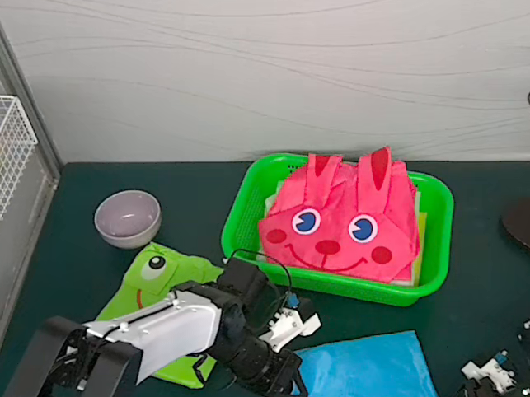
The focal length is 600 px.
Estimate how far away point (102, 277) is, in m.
1.054
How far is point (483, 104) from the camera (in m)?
1.172
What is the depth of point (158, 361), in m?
0.585
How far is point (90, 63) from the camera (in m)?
1.068
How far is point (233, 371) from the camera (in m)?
0.804
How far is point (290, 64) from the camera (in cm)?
110.4
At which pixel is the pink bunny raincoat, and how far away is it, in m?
(358, 218), 1.036 m
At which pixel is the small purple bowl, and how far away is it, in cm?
(127, 219), 110.8 cm
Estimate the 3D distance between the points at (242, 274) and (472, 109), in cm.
63.4
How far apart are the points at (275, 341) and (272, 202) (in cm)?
33.2
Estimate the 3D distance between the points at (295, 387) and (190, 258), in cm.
33.4
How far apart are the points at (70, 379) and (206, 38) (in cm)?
69.6
